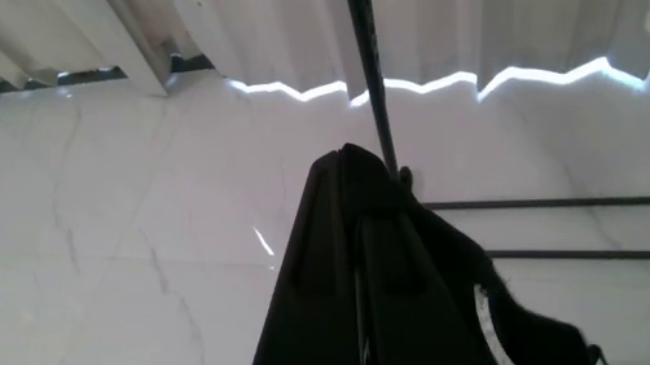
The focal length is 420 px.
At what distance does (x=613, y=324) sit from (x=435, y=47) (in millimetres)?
879

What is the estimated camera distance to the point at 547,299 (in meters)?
0.950

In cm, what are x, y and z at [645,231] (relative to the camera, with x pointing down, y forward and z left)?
(11.0, 99.0, -72.8)

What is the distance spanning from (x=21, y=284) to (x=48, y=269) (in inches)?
3.82

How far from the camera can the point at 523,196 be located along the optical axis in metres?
1.101

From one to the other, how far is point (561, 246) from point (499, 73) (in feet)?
1.992

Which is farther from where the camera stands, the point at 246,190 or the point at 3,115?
the point at 3,115

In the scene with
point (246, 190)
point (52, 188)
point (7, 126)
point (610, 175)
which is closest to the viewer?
point (610, 175)

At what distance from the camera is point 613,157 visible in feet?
3.648

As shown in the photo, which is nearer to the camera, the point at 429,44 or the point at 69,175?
the point at 429,44

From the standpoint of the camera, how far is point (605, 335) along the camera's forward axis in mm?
890

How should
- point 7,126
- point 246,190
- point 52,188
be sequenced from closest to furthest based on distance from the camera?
point 246,190 → point 52,188 → point 7,126

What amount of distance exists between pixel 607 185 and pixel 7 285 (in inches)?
69.17

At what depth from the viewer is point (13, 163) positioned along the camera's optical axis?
5.431 feet

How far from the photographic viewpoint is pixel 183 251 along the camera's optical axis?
1.219 m

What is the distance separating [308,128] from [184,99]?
1.900 ft

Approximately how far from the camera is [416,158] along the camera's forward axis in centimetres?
123.9

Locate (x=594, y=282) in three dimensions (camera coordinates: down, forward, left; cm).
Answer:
(22.0, 94.9, -58.9)

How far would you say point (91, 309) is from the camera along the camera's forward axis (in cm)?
117.1

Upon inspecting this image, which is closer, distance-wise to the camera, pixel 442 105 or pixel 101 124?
pixel 442 105

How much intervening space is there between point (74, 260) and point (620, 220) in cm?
151.3

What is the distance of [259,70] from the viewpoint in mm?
1575

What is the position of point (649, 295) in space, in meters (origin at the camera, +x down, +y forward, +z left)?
(0.237, 0.915, -0.679)
